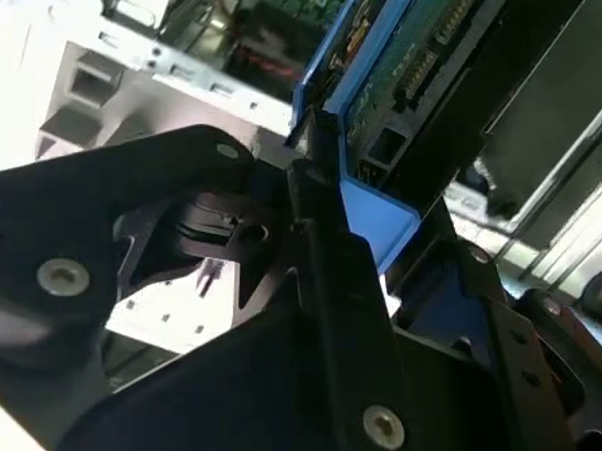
Query: Depth of point x=267, y=199 from the viewer, in inches?
Result: It's 4.5 in away.
Query: I want to know how far point x=268, y=117 is from the camera. Give it in inches.
Result: 11.3 in, roughly.
Query: I need to know which of point x=529, y=129 and point x=462, y=323 is farther from the camera.
Result: The more distant is point x=529, y=129.
Query: Which of these is closer to the viewer: point x=86, y=213 or point x=340, y=159?
Result: Point x=86, y=213 is closer.
Query: From the camera, how far is point x=407, y=186, in inches?
Result: It's 5.0 in away.
Query: how far is point x=407, y=186 from point x=268, y=117 in real life
Give it in inches.
Result: Roughly 6.8 in in a straight line.
